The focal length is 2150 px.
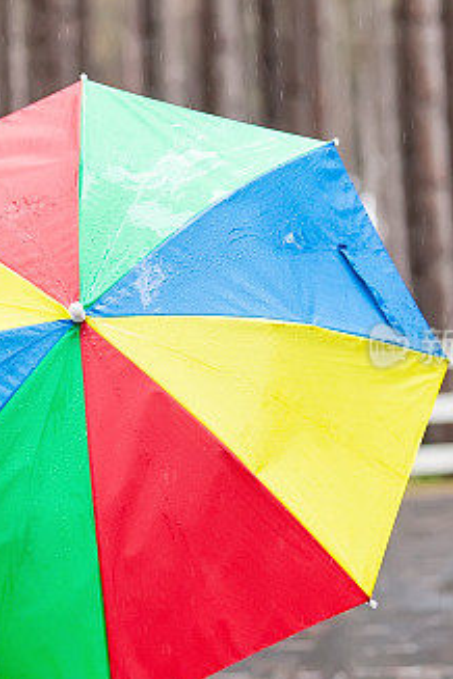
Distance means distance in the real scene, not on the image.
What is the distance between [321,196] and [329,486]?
60 cm

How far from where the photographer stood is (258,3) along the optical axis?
101 ft

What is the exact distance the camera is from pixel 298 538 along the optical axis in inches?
159

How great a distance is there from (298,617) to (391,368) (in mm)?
541

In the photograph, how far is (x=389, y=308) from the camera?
4274 mm

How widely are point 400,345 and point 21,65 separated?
118ft

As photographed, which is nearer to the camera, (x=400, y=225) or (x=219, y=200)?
(x=219, y=200)

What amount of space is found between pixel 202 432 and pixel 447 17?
1893 cm

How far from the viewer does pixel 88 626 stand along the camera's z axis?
389 cm

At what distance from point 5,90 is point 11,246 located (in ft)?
102

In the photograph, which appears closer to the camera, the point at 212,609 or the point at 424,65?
the point at 212,609

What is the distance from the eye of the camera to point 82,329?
3.90 m

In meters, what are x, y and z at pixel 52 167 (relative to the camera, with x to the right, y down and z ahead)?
(-0.34, -0.34, 4.17)

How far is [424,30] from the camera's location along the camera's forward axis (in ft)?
68.9

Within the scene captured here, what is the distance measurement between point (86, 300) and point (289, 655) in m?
5.51

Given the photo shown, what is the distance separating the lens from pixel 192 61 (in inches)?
2357

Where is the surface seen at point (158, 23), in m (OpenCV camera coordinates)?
(-0.97, -4.55, 30.92)

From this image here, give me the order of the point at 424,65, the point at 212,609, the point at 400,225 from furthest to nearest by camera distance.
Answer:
the point at 400,225 > the point at 424,65 > the point at 212,609

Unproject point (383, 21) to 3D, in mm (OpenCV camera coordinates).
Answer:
(3566, -7237, 49070)

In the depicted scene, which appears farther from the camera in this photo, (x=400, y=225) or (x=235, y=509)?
(x=400, y=225)

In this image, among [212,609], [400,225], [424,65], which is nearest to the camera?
[212,609]

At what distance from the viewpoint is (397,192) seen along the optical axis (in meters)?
59.9

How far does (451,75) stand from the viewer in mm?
22208
